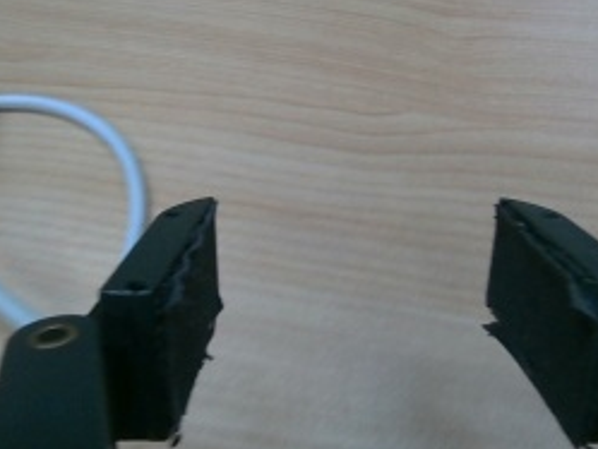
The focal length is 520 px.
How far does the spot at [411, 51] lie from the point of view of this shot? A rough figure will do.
It's about 21 cm away.
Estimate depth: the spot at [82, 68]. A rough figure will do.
22 cm or so.
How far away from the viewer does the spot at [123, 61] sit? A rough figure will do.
Roughly 22 cm from the viewpoint.
